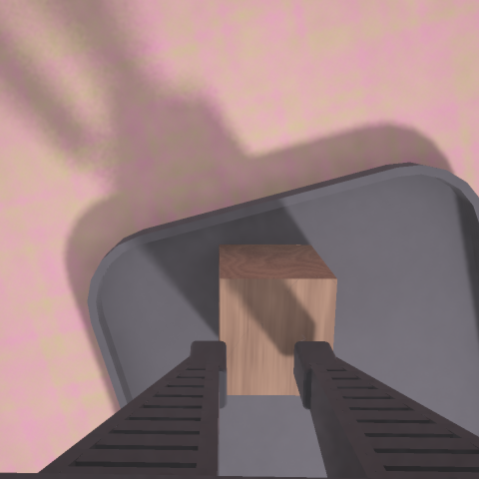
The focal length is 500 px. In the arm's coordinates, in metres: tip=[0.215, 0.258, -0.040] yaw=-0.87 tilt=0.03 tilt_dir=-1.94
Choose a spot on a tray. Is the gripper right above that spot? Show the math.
Tray: at (386, 306)
Where the gripper would land: (258, 353)
Error right in the image ≈ 0.048 m
Error up in the image ≈ 0.000 m
Image right, in the arm's axes = (cos(yaw), sin(yaw)) = (cos(-0.87), sin(-0.87)) = (0.645, -0.764)
Image up, in the arm's axes = (-sin(yaw), cos(yaw)) = (0.764, 0.645)
Move = error right × image right + error up × image up = 0.048 × (0.645, -0.764) + 0.000 × (0.764, 0.645) = (0.031, -0.037) m
Target = tip + move = (0.215, 0.258) + (0.031, -0.037) = (0.246, 0.221) m
Distance to move = √(0.031² + (-0.037)²) = 0.048 m
Lined up (within 0.02 m)? 0.048 ≥ 0.02, so no
